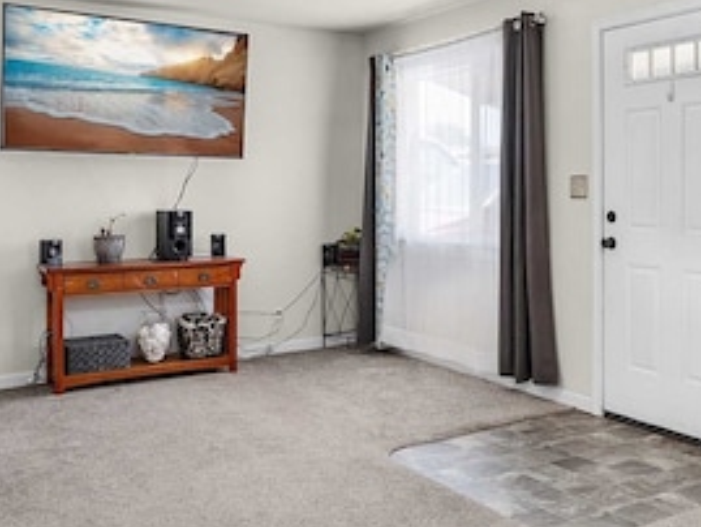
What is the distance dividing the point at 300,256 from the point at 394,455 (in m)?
2.74

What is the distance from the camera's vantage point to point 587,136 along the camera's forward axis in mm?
4402

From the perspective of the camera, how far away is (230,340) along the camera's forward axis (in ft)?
18.8

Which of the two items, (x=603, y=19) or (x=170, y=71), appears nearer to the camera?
(x=603, y=19)

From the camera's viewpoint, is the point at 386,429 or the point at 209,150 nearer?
the point at 386,429

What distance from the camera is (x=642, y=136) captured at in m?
4.06

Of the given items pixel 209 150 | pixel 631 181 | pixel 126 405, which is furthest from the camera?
pixel 209 150

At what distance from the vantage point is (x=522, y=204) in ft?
15.6

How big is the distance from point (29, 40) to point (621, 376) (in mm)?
3820

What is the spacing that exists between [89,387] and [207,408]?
925 millimetres

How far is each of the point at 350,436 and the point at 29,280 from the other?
2.45m

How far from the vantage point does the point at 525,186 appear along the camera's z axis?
4.71 meters

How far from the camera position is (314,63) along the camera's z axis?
6.31m

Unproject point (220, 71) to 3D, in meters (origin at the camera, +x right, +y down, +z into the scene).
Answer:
(-0.85, -1.27, 5.73)

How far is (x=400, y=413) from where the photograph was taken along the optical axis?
15.0 feet

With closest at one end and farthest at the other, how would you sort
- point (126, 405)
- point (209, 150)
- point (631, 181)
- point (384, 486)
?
1. point (384, 486)
2. point (631, 181)
3. point (126, 405)
4. point (209, 150)

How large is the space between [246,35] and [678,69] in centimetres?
302

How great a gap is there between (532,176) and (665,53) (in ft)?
3.40

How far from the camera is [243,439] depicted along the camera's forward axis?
4206mm

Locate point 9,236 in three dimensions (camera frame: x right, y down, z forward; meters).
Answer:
(-2.02, -0.19, 5.46)

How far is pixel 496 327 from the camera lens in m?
5.13

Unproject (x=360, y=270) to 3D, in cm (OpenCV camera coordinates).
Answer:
(9, 3, 629)

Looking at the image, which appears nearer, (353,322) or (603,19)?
(603,19)
